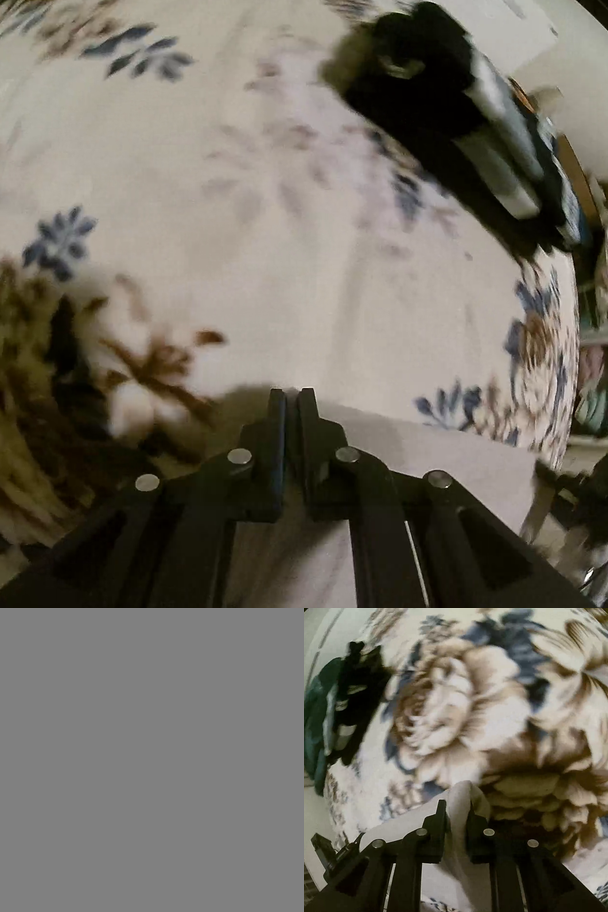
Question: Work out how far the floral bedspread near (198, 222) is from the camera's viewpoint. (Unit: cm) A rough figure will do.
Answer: 12 cm

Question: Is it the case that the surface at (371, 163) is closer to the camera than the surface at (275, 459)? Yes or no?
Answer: No

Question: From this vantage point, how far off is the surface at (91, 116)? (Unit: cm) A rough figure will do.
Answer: 10 cm

